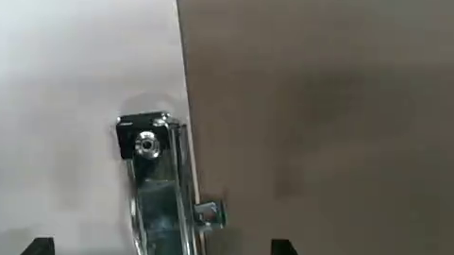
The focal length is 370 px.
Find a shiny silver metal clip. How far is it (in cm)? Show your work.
Position in the image: (161, 215)
Opposite edges: (131, 222), (224, 207)
Size in the image = √((224 − 131)² + (222 − 207)²) = 94 px
Real size ≈ 4.0 cm
Depth = focal length × real size ÷ size in the image = 370 × 4.0 ÷ 94 = 15.7 cm
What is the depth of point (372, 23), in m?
0.14
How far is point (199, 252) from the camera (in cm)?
16.2
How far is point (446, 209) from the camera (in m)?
0.16
